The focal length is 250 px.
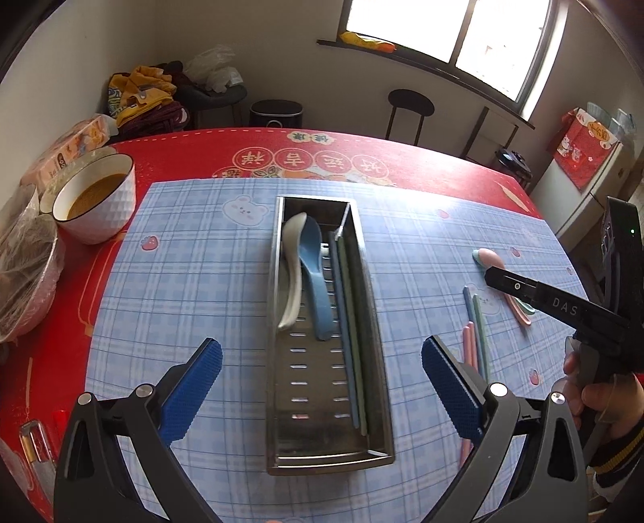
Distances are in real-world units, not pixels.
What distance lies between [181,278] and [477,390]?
0.277 metres

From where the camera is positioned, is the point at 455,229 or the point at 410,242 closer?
the point at 410,242

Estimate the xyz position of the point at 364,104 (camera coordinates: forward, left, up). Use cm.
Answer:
(103.1, -21.9, 81.2)

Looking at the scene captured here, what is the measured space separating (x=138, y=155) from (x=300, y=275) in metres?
0.448

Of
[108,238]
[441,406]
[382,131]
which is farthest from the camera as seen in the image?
[382,131]

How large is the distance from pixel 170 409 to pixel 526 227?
0.691 m

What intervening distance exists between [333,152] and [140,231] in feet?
1.201

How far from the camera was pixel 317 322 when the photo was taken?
9.01 inches

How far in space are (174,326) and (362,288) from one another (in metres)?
0.192

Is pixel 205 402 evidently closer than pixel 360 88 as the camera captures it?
Yes

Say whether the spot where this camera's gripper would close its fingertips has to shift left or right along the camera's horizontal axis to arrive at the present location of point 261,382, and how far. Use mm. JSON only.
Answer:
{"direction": "left", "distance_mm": 52}

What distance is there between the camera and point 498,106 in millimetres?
981

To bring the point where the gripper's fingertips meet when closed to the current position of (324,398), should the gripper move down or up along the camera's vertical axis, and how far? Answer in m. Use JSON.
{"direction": "down", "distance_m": 0.082}

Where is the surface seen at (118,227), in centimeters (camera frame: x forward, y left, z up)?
(25.3, 27.6, 5.4)

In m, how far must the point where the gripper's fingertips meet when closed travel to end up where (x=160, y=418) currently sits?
0.091

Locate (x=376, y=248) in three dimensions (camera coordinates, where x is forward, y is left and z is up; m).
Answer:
(0.314, -0.073, 0.025)

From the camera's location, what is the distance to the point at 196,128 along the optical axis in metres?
0.786

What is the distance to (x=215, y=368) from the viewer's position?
100 millimetres

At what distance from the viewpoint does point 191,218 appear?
0.297 m

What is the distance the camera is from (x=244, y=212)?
0.316 meters

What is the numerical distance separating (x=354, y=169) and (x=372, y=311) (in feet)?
0.983

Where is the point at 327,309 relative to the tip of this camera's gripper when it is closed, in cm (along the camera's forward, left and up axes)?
(10.4, -0.7, -0.6)

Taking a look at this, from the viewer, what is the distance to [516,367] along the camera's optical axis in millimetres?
236

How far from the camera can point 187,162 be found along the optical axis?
37.1cm

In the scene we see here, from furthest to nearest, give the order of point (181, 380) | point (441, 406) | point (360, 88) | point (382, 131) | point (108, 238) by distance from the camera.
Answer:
point (382, 131), point (360, 88), point (108, 238), point (441, 406), point (181, 380)

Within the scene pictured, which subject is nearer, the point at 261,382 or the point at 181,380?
the point at 181,380

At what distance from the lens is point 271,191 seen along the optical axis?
1.140ft
